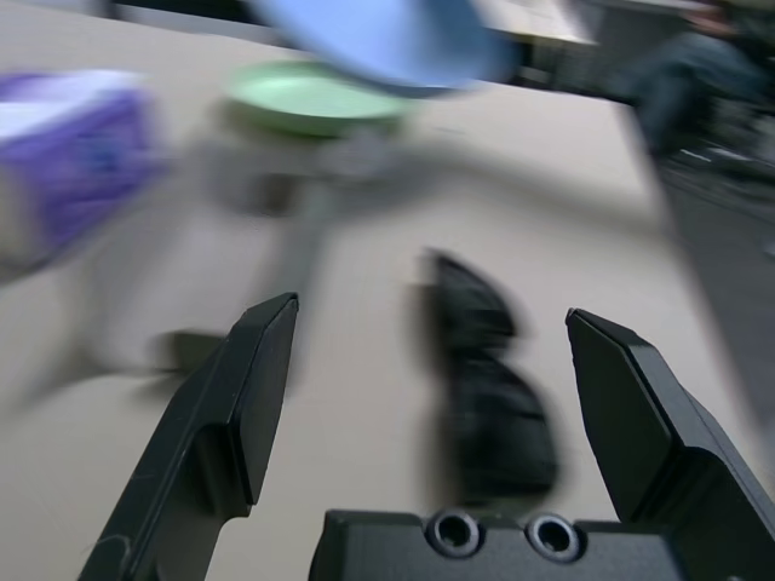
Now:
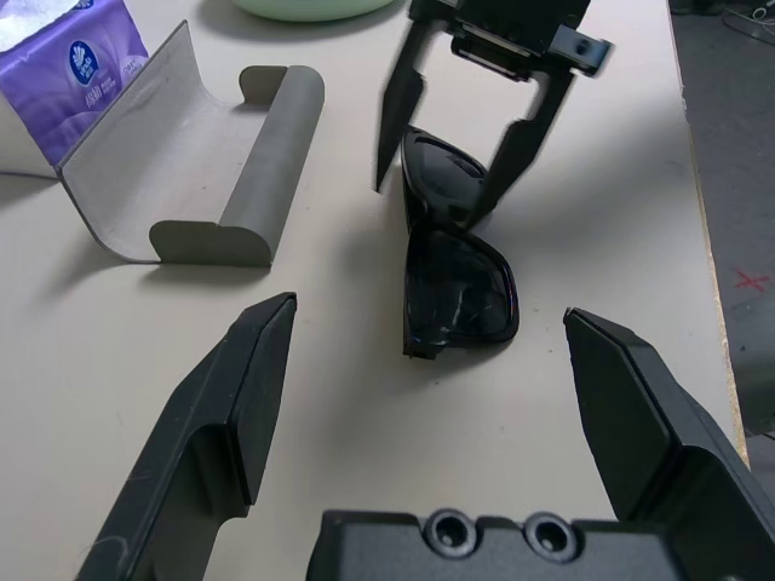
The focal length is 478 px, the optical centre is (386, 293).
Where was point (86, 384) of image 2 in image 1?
[56, 532]
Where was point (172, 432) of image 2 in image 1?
on the gripper
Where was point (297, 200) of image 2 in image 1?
[314, 312]
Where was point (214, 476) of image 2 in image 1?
on the gripper
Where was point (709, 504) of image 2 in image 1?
on the gripper
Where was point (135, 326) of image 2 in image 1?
[126, 453]
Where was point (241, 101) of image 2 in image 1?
[250, 203]
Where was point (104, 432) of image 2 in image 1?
out of view
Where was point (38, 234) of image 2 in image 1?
[11, 330]
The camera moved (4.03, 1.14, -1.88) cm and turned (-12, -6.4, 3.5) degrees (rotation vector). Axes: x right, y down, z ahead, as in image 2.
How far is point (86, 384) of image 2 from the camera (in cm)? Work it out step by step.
Match in image 1: (56, 532)
Lens distortion: small
With the camera's turn undone = (56, 532) rotated by (12, 6.4, -3.5) degrees = (161, 422)
Shift in x = 161 - 86 = 75 px
Pixels from centre = 161 - 386 = -225 px
Depth = (focal length * move right - pixels from centre * move ahead) / shift = (478 * 4.03 - (-225) * (-1.88)) / 75 = (1926.34 - 423) / 75 = 1503.34 / 75 = 20.0 cm
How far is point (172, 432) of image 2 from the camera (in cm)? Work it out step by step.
Match in image 1: it moves with the camera, so can't triangulate
Estimated depth ~ 7.3 cm
